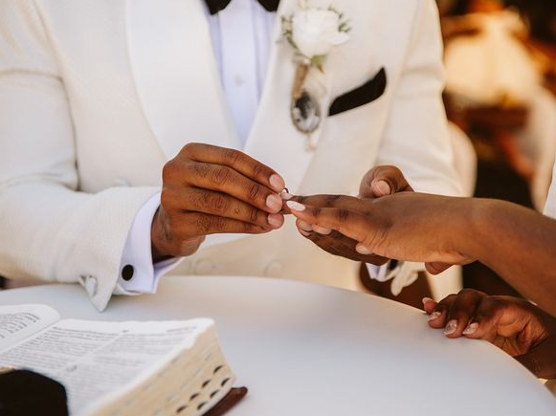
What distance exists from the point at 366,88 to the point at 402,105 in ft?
0.46

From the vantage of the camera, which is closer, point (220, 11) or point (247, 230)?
point (247, 230)

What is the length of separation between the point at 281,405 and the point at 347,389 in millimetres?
84

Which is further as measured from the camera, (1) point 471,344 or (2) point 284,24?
(2) point 284,24

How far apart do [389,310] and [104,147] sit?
613mm

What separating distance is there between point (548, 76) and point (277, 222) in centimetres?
403

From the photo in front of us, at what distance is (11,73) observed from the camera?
1363 mm

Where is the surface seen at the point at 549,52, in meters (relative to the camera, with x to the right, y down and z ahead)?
(1.74, -1.00, 4.96)

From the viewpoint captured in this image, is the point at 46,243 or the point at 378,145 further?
the point at 378,145

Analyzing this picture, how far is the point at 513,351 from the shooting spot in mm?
1141

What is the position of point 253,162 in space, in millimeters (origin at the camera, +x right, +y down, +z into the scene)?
(-33, -62, 1051)

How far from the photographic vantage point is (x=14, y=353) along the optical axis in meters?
0.89

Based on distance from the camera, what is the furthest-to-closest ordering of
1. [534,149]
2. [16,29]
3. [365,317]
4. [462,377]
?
[534,149] > [16,29] > [365,317] > [462,377]

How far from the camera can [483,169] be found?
3658mm

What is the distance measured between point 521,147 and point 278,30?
308 centimetres

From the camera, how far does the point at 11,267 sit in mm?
1361

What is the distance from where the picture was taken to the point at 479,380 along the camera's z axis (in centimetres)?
93

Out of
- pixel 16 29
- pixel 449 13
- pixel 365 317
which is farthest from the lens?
pixel 449 13

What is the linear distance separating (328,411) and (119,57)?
0.78 meters

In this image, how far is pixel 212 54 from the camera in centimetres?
137

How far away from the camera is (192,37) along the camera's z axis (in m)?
1.35

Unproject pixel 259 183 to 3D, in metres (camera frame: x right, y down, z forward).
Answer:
(-0.02, -0.03, 1.05)

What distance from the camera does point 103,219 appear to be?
122cm
